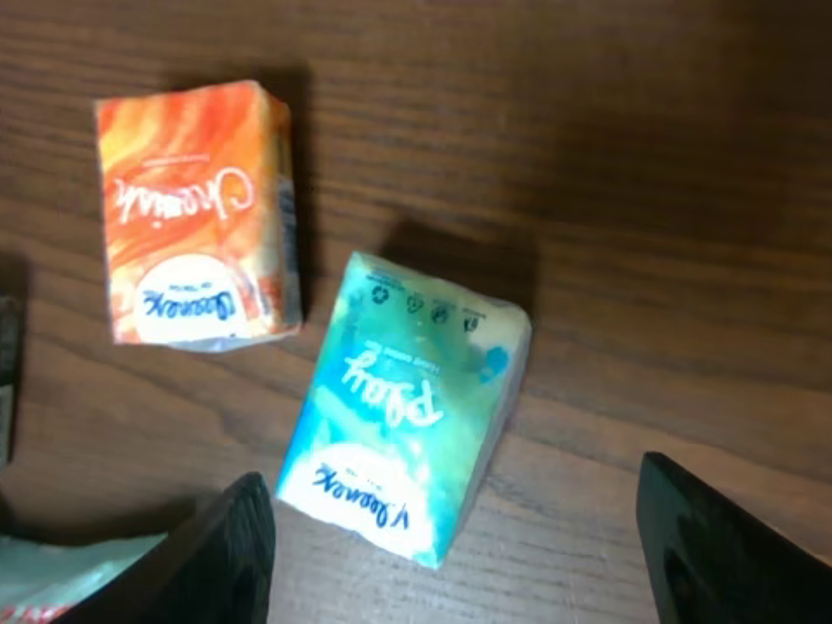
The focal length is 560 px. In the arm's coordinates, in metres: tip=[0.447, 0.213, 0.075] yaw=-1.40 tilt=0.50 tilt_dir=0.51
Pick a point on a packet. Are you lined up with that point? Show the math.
Packet: at (413, 392)
Going straight down, the gripper lands at: (474, 453)
Error right in the image ≈ -0.016 m
Error up in the image ≈ 0.016 m
Image right, in the arm's axes = (cos(yaw), sin(yaw)) = (cos(-1.40), sin(-1.40)) = (0.170, -0.985)
Image up, in the arm's axes = (-sin(yaw), cos(yaw)) = (0.985, 0.170)
Move = error right * image right + error up * image up = -0.016 * (0.170, -0.985) + 0.016 * (0.985, 0.170) = (0.013, 0.018) m
New position = tip + move = (0.447, 0.213) + (0.013, 0.018) = (0.460, 0.231) m
Distance to move = sqrt(0.013^2 + 0.018^2) = 0.022 m
Lined up (within 0.02 m)? 0.022 >= 0.02, so no
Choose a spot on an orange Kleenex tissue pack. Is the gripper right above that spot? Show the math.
Orange Kleenex tissue pack: at (193, 144)
Going straight down, the gripper lands at: (474, 453)
Error right in the image ≈ -0.079 m
Error up in the image ≈ 0.083 m
Image right, in the arm's axes = (cos(yaw), sin(yaw)) = (cos(-1.40), sin(-1.40)) = (0.170, -0.985)
Image up, in the arm's axes = (-sin(yaw), cos(yaw)) = (0.985, 0.170)
Move = error right * image right + error up * image up = -0.079 * (0.170, -0.985) + 0.083 * (0.985, 0.170) = (0.068, 0.092) m
New position = tip + move = (0.447, 0.213) + (0.068, 0.092) = (0.515, 0.305) m
Distance to move = sqrt(0.068^2 + 0.092^2) = 0.114 m
Lined up (within 0.02 m)? 0.114 >= 0.02, so no
